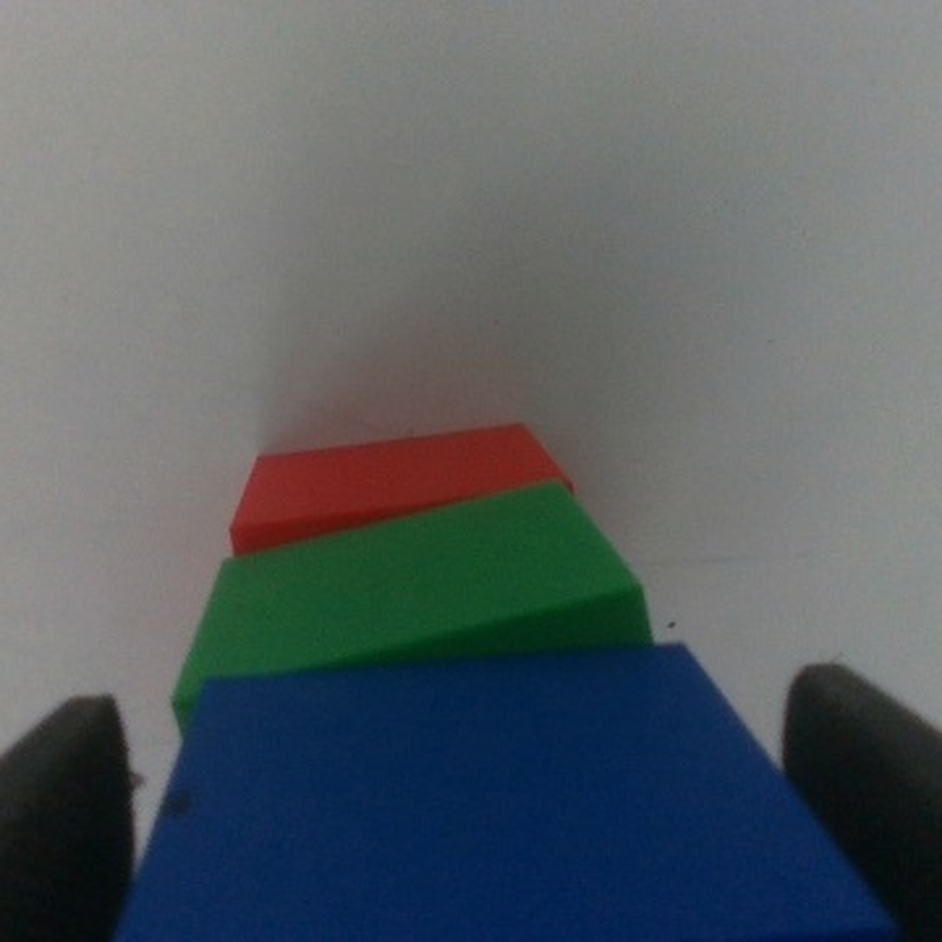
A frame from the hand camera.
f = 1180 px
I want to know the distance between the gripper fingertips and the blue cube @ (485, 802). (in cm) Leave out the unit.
2.1

